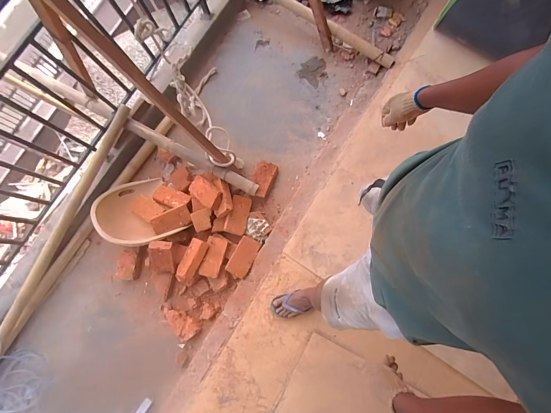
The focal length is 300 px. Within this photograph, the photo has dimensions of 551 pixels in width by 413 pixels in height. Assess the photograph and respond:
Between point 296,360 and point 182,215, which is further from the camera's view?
point 182,215

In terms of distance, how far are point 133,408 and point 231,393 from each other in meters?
0.513

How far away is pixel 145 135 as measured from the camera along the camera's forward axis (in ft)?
4.923

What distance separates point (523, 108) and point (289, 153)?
1.422m

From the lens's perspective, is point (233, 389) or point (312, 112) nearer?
point (233, 389)

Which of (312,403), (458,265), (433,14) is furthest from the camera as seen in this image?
(433,14)

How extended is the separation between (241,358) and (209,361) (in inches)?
6.24

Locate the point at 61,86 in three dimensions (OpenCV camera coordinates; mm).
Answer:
(-1091, -615, 1511)

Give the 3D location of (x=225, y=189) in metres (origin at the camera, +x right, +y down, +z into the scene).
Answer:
(-0.251, -0.087, 1.500)

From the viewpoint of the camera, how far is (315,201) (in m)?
1.498

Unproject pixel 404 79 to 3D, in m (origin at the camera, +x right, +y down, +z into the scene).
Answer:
(0.677, -0.666, 1.547)

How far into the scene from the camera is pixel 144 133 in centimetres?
149.3

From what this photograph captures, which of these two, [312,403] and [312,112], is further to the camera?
[312,112]

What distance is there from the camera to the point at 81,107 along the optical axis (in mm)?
1553

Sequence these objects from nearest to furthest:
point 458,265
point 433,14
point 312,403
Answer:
point 458,265, point 312,403, point 433,14

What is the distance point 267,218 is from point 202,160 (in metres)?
0.443

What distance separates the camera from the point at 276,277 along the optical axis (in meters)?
1.465

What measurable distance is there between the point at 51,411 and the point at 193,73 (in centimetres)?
188.4

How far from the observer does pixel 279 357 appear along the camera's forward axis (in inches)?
54.38

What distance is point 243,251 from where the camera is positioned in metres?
1.494

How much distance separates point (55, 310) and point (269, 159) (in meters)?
1.371

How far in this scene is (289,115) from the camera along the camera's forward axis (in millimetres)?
1678

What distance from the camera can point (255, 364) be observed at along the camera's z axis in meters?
1.382
